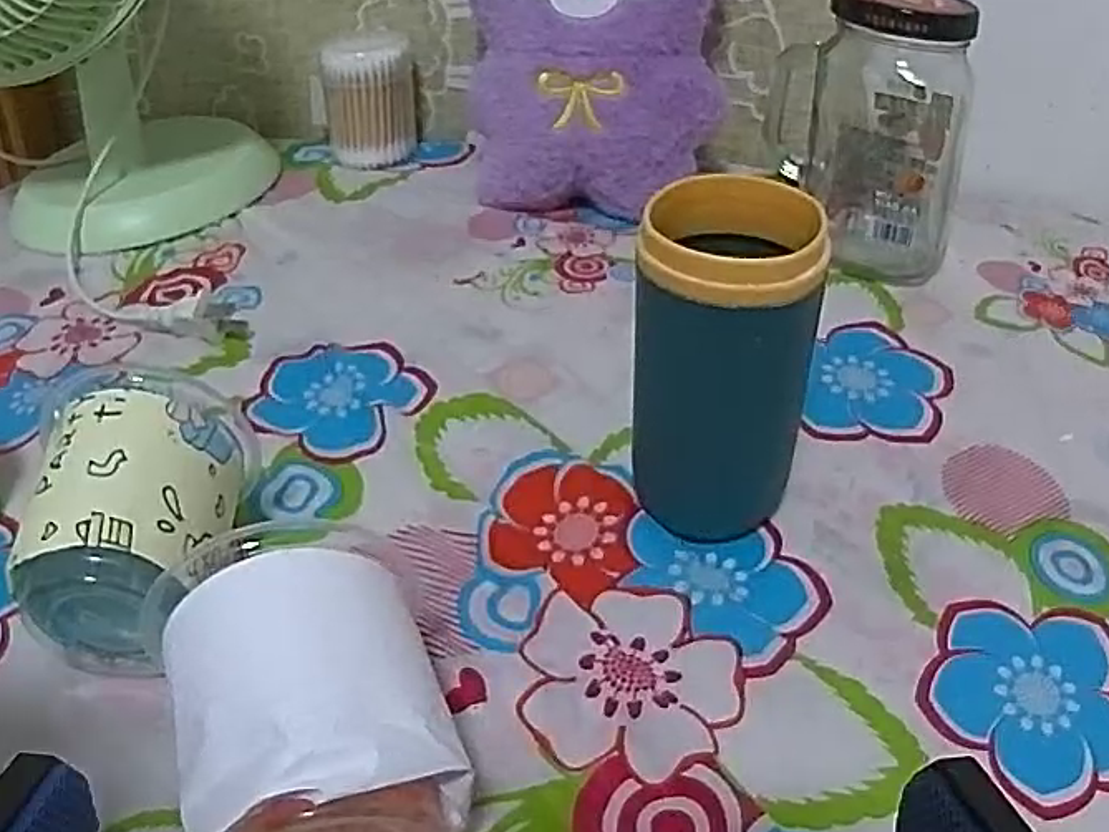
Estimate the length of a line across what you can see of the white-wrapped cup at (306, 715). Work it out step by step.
True span ≈ 6.3 cm
Opposite edges: (175, 733), (443, 698)
Span in the image = sqrt((443 - 175)^2 + (733 - 698)^2) = 270 px
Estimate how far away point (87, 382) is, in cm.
43.6
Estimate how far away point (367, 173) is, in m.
0.60
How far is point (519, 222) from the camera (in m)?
0.54
